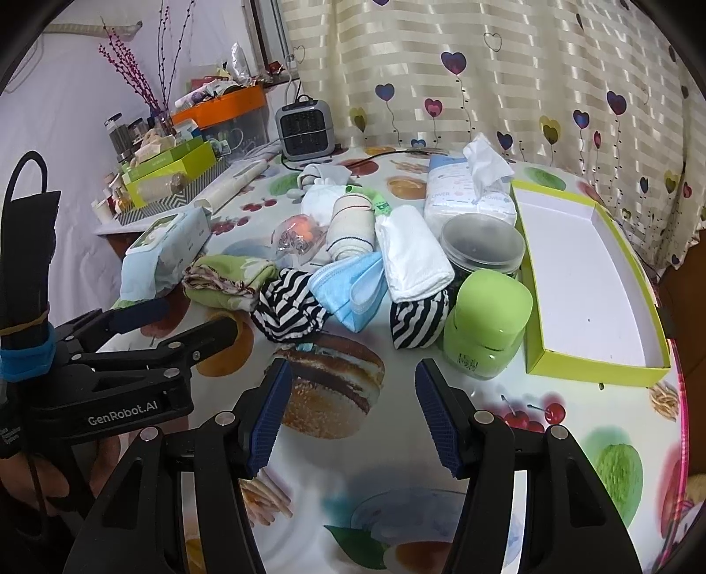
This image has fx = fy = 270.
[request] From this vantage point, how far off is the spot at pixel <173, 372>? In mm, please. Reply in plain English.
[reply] The depth of the spot at pixel <173, 372> is 87 millimetres.
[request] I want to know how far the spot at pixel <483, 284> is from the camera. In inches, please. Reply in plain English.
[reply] In this image, the depth of the spot at pixel <483, 284> is roughly 6.1 inches.
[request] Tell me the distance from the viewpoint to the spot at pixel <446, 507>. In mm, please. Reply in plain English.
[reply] From the viewpoint of this photo, the spot at pixel <446, 507> is 119 millimetres away.
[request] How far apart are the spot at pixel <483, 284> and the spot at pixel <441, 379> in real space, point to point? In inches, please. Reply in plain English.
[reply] Between the spot at pixel <483, 284> and the spot at pixel <441, 379>, the distance is 3.3 inches.
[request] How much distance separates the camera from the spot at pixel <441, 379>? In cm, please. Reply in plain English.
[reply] The camera sees the spot at pixel <441, 379> at a depth of 9.9 centimetres.
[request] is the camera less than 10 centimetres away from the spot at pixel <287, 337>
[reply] no
